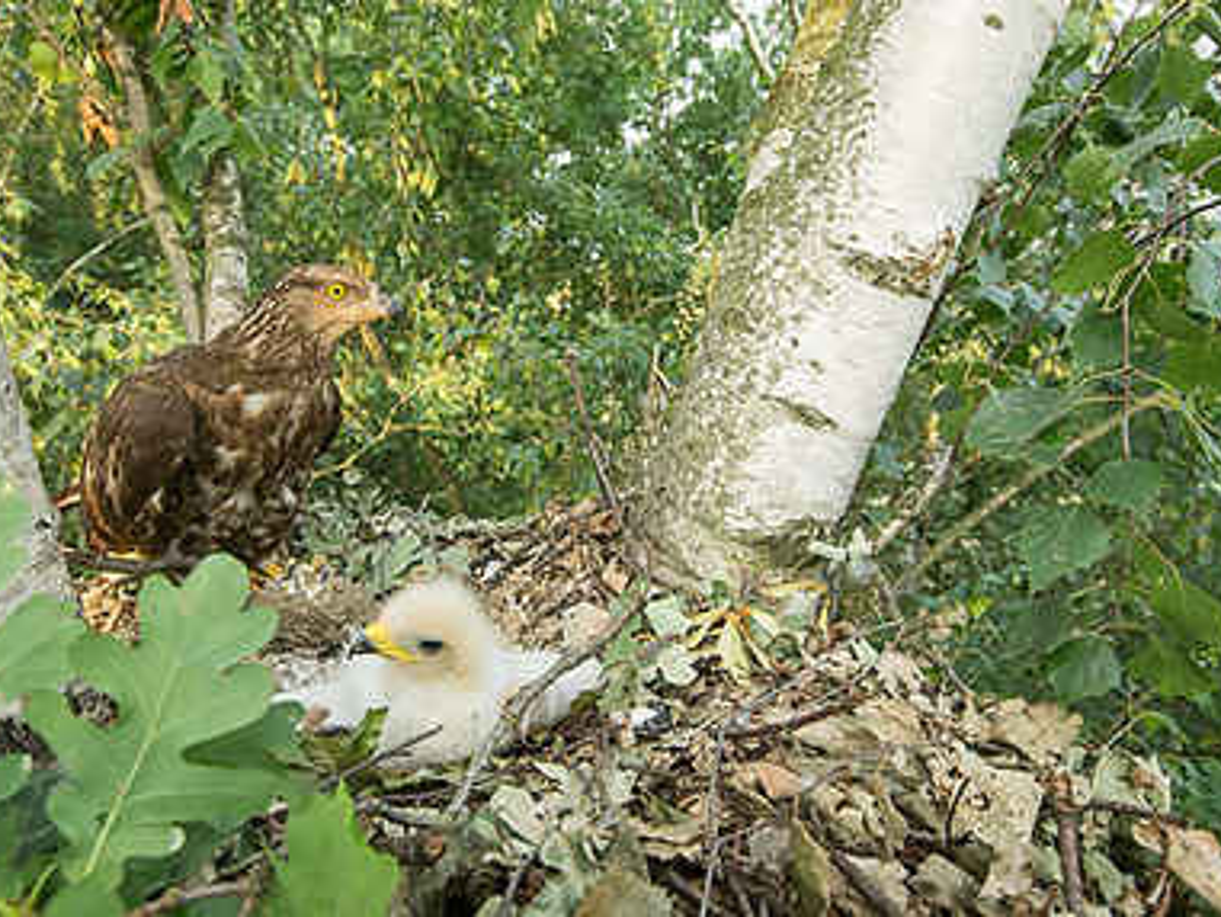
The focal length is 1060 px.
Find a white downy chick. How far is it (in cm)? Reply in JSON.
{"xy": [440, 678], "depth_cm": 67.8}
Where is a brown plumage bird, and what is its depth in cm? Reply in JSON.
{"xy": [225, 428], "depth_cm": 107.1}
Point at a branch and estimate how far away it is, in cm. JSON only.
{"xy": [155, 184], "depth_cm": 136.5}
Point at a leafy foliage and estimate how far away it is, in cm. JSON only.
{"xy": [161, 723], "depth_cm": 35.9}
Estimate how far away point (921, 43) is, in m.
0.709
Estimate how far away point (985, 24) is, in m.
0.698
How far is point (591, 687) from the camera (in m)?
0.666
